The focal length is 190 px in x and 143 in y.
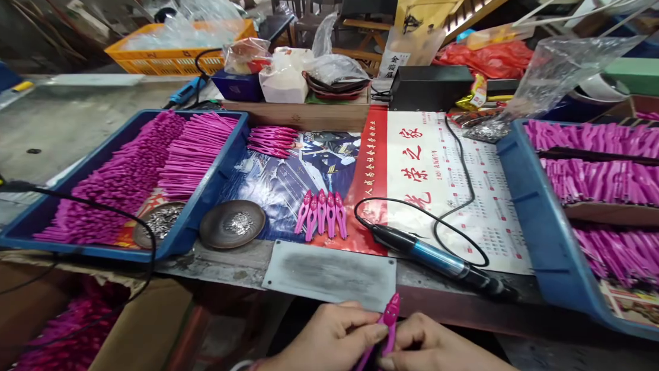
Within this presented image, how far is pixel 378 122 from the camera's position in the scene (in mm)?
517

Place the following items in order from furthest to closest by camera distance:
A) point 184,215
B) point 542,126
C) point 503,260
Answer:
point 542,126, point 503,260, point 184,215

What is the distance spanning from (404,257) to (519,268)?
0.181 metres

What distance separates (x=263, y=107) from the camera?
1.396 feet

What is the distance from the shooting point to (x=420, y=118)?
1.721 feet

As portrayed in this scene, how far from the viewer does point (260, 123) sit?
47.7cm

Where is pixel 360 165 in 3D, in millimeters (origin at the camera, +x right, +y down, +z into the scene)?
(68, -59, 429)

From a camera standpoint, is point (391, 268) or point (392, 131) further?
point (392, 131)

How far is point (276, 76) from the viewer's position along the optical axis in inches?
14.07

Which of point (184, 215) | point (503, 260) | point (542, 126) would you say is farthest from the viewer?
point (542, 126)

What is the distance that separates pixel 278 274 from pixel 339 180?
0.832 feet

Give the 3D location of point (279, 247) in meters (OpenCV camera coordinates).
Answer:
(-0.087, 0.141, 0.313)

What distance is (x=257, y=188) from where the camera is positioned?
1.289 ft

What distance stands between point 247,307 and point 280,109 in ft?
2.772

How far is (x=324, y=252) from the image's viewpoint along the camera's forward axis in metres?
0.312

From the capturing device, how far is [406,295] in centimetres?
28.0

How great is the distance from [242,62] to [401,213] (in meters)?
0.486

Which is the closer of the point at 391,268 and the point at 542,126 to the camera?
the point at 391,268

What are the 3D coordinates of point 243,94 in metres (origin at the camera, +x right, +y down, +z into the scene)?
(-0.187, -0.263, 0.397)

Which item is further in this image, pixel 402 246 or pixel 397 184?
pixel 397 184

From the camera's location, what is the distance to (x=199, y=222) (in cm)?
32.5

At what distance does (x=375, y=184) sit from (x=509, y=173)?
10.48 inches

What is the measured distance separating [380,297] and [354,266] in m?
0.061
